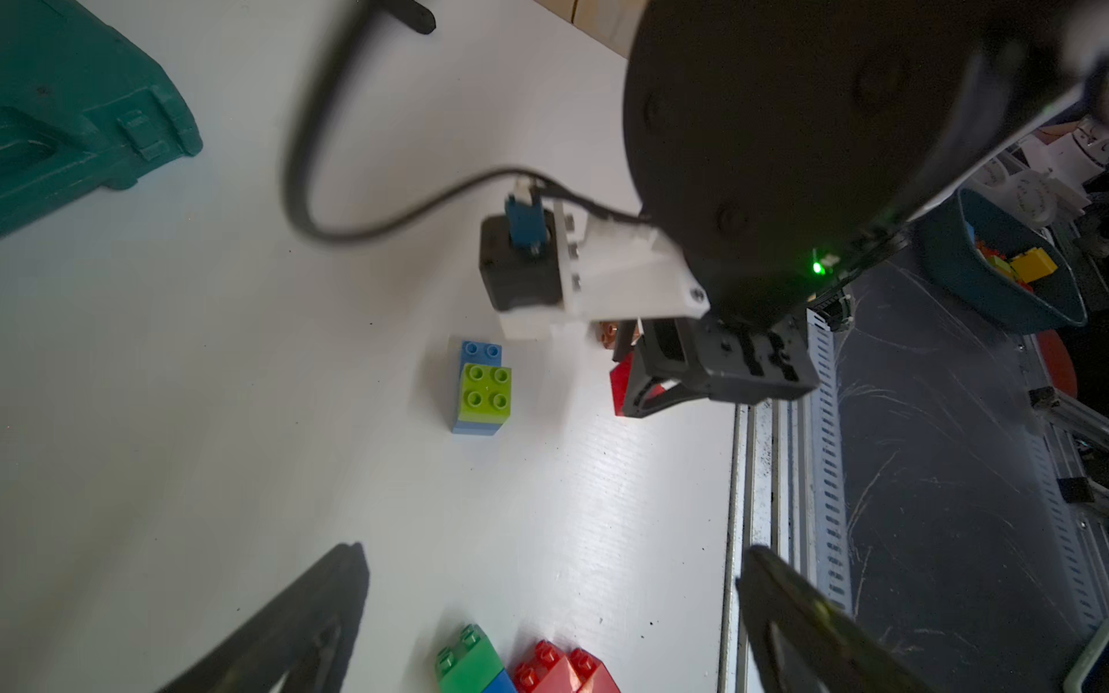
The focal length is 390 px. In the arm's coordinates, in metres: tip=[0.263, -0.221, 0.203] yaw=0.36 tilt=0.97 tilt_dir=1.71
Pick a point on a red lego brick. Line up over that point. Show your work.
Red lego brick: at (556, 672)
Spot straight below the gripper: (465, 557)
Gap right in the picture ≈ 0.056 m
Gap up in the picture ≈ -0.056 m
Picture right, in the arm's axes = (cos(yaw), sin(yaw)) = (cos(0.36), sin(0.36)) = (0.936, 0.352)
Picture up, in the arm's axes = (-sin(yaw), cos(yaw)) = (-0.352, 0.936)
Move = gap right * picture right + gap up * picture up = 0.056 * (0.936, 0.352) + (-0.056) * (-0.352, 0.936) = (0.072, -0.033) m
Goal = tip + move = (0.263, -0.221) + (0.072, -0.033) = (0.335, -0.254) m
Distance to move = sqrt(0.072^2 + (-0.033)^2) = 0.079 m
Lined up before the move (within 0.02 m)? 0.079 >= 0.02, so no
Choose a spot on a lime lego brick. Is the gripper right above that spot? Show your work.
Lime lego brick: at (487, 383)
Spot straight below the gripper: (465, 557)
Gap right in the picture ≈ 0.000 m
Gap up in the picture ≈ 0.102 m
Picture right, in the arm's axes = (cos(yaw), sin(yaw)) = (cos(0.36), sin(0.36)) = (0.936, 0.352)
Picture up, in the arm's axes = (-sin(yaw), cos(yaw)) = (-0.352, 0.936)
Move = gap right * picture right + gap up * picture up = 0.000 * (0.936, 0.352) + 0.102 * (-0.352, 0.936) = (-0.036, 0.095) m
Goal = tip + move = (0.263, -0.221) + (-0.036, 0.095) = (0.227, -0.126) m
Distance to move = sqrt((-0.036)^2 + 0.095^2) = 0.102 m
Lined up (within 0.02 m)? 0.102 >= 0.02, so no
